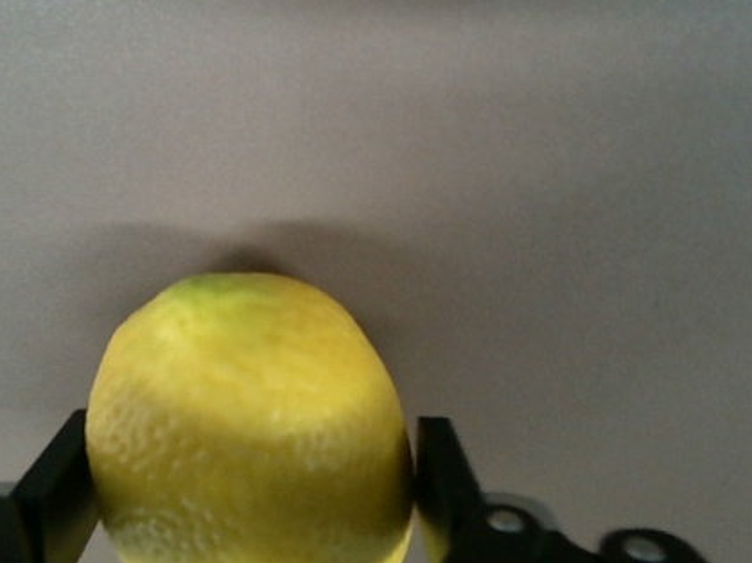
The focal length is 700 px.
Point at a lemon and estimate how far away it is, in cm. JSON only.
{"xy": [250, 456], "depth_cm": 12.1}
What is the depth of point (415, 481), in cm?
14.6
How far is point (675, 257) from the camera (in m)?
0.160
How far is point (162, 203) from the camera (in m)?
0.160
